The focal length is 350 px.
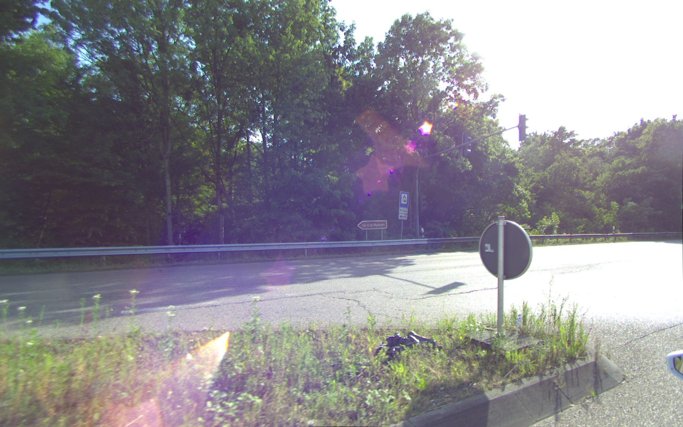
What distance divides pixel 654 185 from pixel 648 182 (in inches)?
96.7

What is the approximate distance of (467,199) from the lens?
2715 centimetres

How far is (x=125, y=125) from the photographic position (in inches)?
646

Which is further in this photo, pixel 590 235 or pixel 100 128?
pixel 590 235

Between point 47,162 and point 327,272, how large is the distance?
14.1 meters

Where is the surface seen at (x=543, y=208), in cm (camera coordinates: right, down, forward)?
(2196, -77, 3856)

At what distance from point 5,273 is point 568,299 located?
1496cm

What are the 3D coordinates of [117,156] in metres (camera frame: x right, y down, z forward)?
(-10.51, -2.67, 16.28)

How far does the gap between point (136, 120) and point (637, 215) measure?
55631 millimetres

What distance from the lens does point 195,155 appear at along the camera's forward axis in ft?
57.9

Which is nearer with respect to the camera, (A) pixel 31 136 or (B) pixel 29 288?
(B) pixel 29 288

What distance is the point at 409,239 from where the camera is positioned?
20260mm

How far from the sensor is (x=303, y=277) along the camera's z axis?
30.0ft

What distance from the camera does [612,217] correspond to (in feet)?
122

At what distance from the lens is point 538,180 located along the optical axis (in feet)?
148

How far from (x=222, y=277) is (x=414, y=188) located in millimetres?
16009

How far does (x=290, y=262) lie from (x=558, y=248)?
15208 mm

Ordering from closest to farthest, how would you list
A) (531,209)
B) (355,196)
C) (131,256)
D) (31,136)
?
(131,256)
(31,136)
(355,196)
(531,209)

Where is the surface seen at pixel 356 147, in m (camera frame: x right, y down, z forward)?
(0.72, -3.95, 20.88)

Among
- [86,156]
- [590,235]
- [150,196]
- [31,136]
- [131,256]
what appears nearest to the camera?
[131,256]

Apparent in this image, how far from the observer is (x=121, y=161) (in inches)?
671

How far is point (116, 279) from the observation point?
30.2 ft

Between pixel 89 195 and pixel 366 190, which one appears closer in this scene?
pixel 89 195
